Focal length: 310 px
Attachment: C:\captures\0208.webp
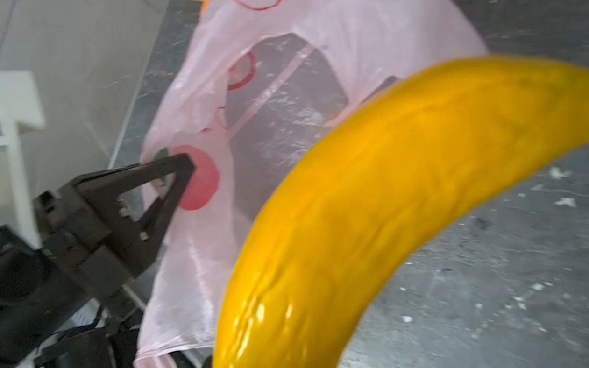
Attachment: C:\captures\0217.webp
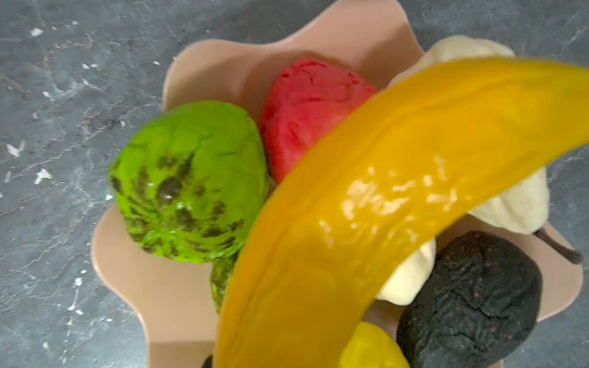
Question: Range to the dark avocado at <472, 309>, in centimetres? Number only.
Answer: 16.4

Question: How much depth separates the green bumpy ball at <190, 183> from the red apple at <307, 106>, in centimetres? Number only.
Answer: 2.9

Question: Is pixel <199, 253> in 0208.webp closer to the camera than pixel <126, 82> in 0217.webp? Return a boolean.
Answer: False

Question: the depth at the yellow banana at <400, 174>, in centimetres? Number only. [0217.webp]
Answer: 5.6

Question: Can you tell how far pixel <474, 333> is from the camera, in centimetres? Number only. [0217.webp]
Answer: 16.4

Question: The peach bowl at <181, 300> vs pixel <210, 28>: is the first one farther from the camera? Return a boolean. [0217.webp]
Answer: False

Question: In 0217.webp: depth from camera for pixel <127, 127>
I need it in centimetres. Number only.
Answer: 21.1

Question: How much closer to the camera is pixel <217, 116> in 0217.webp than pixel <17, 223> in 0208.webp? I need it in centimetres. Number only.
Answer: 3.6

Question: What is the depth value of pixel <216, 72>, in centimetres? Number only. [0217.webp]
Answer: 15.9

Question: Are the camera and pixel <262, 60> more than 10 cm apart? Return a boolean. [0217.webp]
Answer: True

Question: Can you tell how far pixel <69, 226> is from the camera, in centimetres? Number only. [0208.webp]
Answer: 15.7

